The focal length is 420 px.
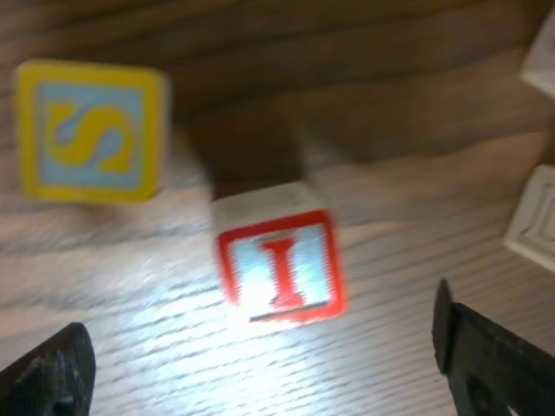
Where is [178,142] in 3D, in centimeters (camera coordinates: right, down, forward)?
(-3.0, -2.0, 12.4)

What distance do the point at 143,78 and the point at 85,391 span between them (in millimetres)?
71

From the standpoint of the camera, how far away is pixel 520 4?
0.131 metres

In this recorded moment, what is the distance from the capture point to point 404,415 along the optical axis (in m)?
0.165

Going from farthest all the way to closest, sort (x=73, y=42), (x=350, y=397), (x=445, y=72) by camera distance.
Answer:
1. (x=350, y=397)
2. (x=445, y=72)
3. (x=73, y=42)

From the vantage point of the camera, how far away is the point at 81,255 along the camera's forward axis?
0.127 meters

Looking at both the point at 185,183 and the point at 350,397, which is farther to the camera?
the point at 350,397

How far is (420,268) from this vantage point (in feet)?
0.488

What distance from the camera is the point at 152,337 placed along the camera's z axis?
139mm

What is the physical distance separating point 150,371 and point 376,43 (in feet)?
0.421

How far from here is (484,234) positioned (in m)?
0.149

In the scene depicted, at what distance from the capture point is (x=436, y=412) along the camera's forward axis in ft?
0.547

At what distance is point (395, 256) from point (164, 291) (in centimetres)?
7.8

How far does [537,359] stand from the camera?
7.1 cm

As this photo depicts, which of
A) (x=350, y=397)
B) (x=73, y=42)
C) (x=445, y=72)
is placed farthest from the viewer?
(x=350, y=397)

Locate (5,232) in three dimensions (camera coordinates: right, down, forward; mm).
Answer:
(-82, 7, 122)

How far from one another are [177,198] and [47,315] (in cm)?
5.7

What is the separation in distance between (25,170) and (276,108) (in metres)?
0.070

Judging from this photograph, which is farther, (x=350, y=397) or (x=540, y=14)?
(x=350, y=397)

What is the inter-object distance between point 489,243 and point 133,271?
121 millimetres

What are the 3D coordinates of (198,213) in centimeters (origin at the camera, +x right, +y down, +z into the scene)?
(-2.5, 0.2, 13.1)

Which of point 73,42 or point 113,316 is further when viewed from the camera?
point 113,316

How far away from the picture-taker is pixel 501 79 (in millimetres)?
136
